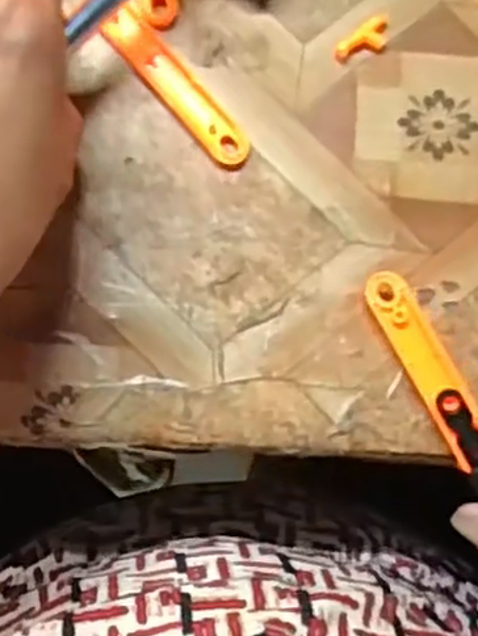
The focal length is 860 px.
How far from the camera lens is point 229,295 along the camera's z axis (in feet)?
1.033

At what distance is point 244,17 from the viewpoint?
333mm

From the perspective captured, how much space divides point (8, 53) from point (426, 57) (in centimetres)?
17.3

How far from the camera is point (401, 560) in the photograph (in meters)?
0.399

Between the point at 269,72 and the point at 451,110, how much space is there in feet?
0.227

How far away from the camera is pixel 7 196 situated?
8.88 inches

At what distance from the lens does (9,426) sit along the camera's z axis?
300 millimetres

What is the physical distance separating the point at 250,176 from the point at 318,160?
0.086 ft

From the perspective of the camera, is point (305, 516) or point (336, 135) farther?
point (305, 516)

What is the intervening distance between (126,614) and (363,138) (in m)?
0.193

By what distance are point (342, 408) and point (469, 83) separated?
0.132 metres

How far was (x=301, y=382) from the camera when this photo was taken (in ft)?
1.025

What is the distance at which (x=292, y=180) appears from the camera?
1.063ft

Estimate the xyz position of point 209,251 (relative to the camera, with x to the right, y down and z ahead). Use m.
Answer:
(-0.011, -0.024, 0.317)

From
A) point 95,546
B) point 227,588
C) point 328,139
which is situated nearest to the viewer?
point 227,588

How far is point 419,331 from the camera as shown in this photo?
12.19 inches

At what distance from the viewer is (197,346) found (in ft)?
1.018

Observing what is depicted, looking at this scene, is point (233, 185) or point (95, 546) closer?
point (233, 185)

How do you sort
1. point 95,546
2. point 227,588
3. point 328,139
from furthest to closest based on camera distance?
point 95,546 > point 328,139 > point 227,588

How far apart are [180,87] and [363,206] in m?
0.080

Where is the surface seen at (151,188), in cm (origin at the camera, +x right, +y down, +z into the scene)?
(-3.2, -4.8, 31.9)

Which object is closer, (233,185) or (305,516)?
(233,185)

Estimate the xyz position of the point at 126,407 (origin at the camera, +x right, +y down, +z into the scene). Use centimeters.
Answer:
(-4.0, 3.2, 30.5)
